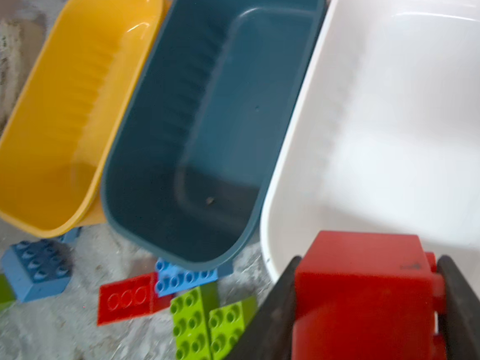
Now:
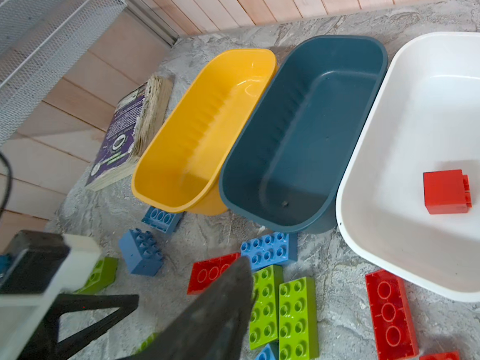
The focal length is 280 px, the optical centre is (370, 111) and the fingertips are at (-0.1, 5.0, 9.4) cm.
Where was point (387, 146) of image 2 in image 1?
[335, 120]
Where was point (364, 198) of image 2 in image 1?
[308, 197]
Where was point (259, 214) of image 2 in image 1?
[160, 243]
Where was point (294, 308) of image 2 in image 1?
[229, 343]
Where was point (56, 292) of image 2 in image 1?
out of view
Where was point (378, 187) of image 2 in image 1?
[327, 178]
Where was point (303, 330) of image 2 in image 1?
out of view
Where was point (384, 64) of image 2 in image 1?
out of view
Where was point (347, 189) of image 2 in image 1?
[279, 196]
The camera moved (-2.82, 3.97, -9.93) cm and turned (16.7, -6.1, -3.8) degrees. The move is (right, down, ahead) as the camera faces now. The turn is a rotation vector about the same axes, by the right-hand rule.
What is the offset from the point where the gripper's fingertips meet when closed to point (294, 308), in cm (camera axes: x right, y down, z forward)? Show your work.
Match in image 1: (229, 343)
Lens distortion: small
Without the rotation = (229, 343) rotated by (-16.7, 6.1, 3.8) degrees = (200, 493)
Parallax in y = 493 - 308 = 185 px
Pixels from centre = 493 - 111 = 382 px
Depth = (focal length * move down - pixels from centre * move ahead) / parallax = (280 * 3.97 - 382 * (-9.93)) / 185 = (1111.6 - (-3793.26)) / 185 = 4904.86 / 185 = 26.5 cm
Right of the camera ~ -7.2 cm
Down from the camera ~ 17.5 cm
Offset = (right, down, depth) - fingertips = (-7.2, 17.5, 26.5) - (-0.1, 5.0, 9.4) = (-7.1, 12.5, 17.1) cm
Between the fingers? no
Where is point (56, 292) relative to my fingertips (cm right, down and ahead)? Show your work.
Match in image 1: out of view, so can't triangulate
Depth ~ 20.2 cm
Right of the camera ~ -22.8 cm
Down from the camera ~ 12.4 cm
Offset = (right, down, depth) - fingertips = (-22.8, 12.4, 20.2) - (-0.1, 5.0, 9.4) = (-22.7, 7.4, 10.8) cm
Between the fingers? no
